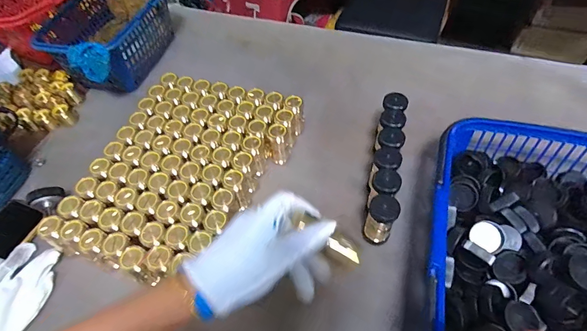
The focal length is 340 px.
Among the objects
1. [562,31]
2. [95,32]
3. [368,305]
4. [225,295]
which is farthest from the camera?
[562,31]

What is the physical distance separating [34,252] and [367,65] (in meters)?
0.624

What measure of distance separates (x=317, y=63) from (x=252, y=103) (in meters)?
0.214

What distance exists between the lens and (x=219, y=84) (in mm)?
561

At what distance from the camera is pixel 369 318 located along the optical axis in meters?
0.393

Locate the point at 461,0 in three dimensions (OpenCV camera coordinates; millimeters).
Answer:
(718, -708, 1495)

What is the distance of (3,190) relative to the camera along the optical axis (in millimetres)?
499

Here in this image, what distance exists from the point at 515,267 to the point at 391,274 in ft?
0.433

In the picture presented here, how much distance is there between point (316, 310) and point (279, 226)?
16.0cm

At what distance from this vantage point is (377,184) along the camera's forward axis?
1.372 feet

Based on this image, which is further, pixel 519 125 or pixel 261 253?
pixel 519 125

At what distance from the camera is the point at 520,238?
37.3 centimetres

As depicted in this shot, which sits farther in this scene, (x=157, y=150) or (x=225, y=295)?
(x=157, y=150)

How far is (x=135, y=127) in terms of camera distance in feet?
1.693

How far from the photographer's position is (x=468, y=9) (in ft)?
4.972

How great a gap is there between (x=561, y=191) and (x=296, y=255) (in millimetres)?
344

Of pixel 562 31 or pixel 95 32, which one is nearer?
pixel 95 32

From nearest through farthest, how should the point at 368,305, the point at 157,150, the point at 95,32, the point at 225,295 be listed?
the point at 225,295
the point at 368,305
the point at 157,150
the point at 95,32

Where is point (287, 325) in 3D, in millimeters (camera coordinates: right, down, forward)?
(-7, 183, 385)

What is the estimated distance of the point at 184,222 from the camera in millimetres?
419

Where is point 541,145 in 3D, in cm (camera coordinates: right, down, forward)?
(31.9, -2.5, 44.7)

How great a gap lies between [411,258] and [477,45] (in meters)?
1.483

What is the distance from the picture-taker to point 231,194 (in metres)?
0.437
